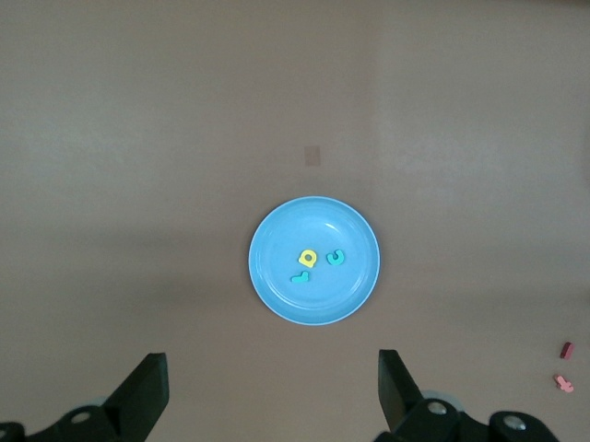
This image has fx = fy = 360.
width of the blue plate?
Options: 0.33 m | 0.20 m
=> 0.20 m
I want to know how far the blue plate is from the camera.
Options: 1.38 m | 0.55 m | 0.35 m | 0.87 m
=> 0.55 m
